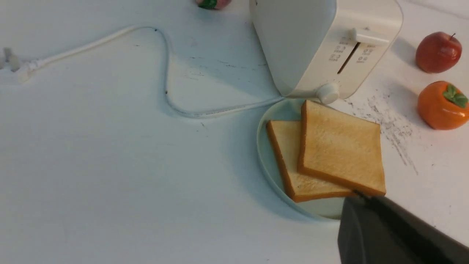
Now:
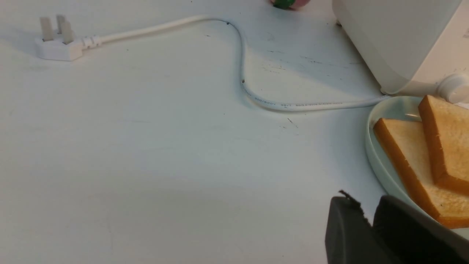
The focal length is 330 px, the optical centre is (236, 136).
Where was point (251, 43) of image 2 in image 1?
[175, 50]
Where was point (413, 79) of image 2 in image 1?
[296, 88]
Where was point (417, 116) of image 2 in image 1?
[300, 114]
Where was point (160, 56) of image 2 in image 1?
[95, 72]
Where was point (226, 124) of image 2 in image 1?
[151, 133]
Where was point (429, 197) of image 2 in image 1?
[291, 181]
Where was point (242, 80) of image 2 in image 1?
[166, 91]
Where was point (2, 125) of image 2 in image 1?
out of view
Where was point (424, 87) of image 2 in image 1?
[306, 92]
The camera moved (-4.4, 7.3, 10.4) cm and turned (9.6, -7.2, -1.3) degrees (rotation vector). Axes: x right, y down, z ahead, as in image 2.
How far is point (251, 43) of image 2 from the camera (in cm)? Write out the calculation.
Same point in image 1: (175, 50)
Lens distortion: small
Corrected for the turn = (175, 50) rotated by (-9.6, 7.2, 1.3) degrees = (220, 107)
Parallax in y = 107 − 43 = 64 px
Pixels from centre = 107 − 136 = -29 px
Depth = (focal length × move down − pixels from centre × move ahead) ÷ parallax = (330 × 7.3 − (-29) × 10.4) ÷ 64 = (2409 − (-301.6)) ÷ 64 = 2710.6 ÷ 64 = 42.4 cm
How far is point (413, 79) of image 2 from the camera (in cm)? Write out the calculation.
Same point in image 1: (296, 88)
Lens distortion: small
Corrected for the turn = (296, 88) rotated by (-9.6, 7.2, 1.3) degrees = (340, 145)
Parallax in x = 340 − 413 = -73 px
Pixels from centre = 340 − 236 = 104 px
Depth = (focal length × move right − pixels from centre × move ahead) ÷ parallax = (330 × (-4.4) − 104 × 10.4) ÷ (-73) = (-1452 − 1081.6) ÷ (-73) = -2533.6 ÷ (-73) = 34.7 cm
